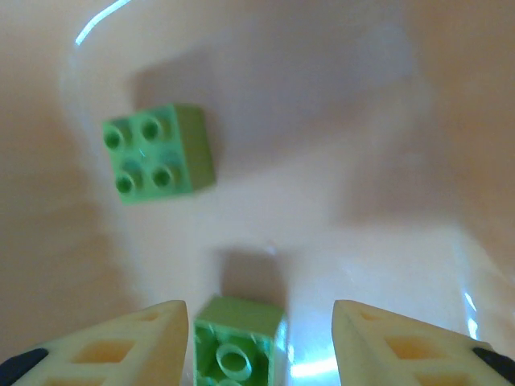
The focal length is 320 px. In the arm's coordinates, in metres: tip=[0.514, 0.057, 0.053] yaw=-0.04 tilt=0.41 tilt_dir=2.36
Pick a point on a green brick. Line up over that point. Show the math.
Green brick: at (237, 346)
Spot straight below the gripper: (286, 269)
Offset right in the image ≈ -0.011 m
Offset up in the image ≈ -0.020 m
Image right, in the arm's axes = (cos(yaw), sin(yaw)) = (cos(-0.04), sin(-0.04)) = (0.999, -0.040)
Image up, in the arm's axes = (-sin(yaw), cos(yaw)) = (0.040, 0.999)
Move = offset right · image right + offset up · image up = -0.011 · (0.999, -0.040) + (-0.020) · (0.040, 0.999) = (-0.012, -0.020) m
Goal = tip + move = (0.514, 0.057) + (-0.012, -0.020) = (0.502, 0.037) m
Length of the move = √((-0.012)² + (-0.020)²) = 0.023 m
Already lined up (within 0.02 m)? 0.023 ≥ 0.02, so no
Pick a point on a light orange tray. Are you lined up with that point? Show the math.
Light orange tray: at (362, 121)
Spot straight below the gripper: (286, 269)
Offset right in the image ≈ 0.026 m
Offset up in the image ≈ 0.058 m
Image right, in the arm's axes = (cos(yaw), sin(yaw)) = (cos(-0.04), sin(-0.04)) = (0.999, -0.040)
Image up, in the arm's axes = (-sin(yaw), cos(yaw)) = (0.040, 0.999)
Move = offset right · image right + offset up · image up = 0.026 · (0.999, -0.040) + 0.058 · (0.040, 0.999) = (0.028, 0.057) m
Goal = tip + move = (0.514, 0.057) + (0.028, 0.057) = (0.542, 0.114) m
Length of the move = √(0.028² + 0.057²) = 0.064 m
Lined up (within 0.02 m)? 0.064 ≥ 0.02, so no
